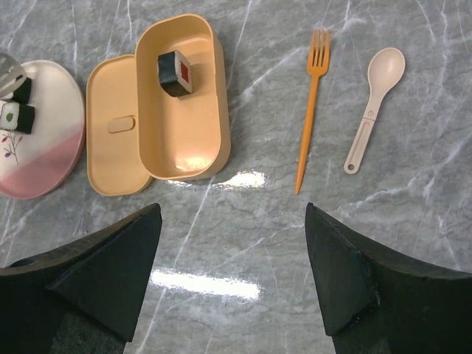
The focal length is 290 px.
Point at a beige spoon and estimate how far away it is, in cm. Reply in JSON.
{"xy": [386, 70], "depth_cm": 29.3}
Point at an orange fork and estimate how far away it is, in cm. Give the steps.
Position in the image: (318, 57)
Opposite edges: (297, 172), (324, 30)
Apparent size = √((324 - 297)² + (172 - 30)²) = 145 px
Actual size ≈ 16.0 cm
Depth = focal length · actual size / apparent size = 290 · 16.0 / 145 = 32.0 cm
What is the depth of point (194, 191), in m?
0.352
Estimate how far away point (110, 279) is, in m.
0.093
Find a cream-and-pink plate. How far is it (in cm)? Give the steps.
Position in the image: (37, 160)
Opposite edges: (42, 60), (42, 194)
Apparent size = 194 - 60 = 134 px
Actual size ≈ 20.0 cm
Depth = focal length · actual size / apparent size = 290 · 20.0 / 134 = 43.3 cm
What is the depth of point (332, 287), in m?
0.102
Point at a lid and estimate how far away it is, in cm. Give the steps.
Position in the image: (116, 171)
Opposite edges: (103, 62), (122, 194)
Apparent size = √((122 - 103)² + (194 - 62)²) = 133 px
Actual size ≈ 18.8 cm
Depth = focal length · actual size / apparent size = 290 · 18.8 / 133 = 41.0 cm
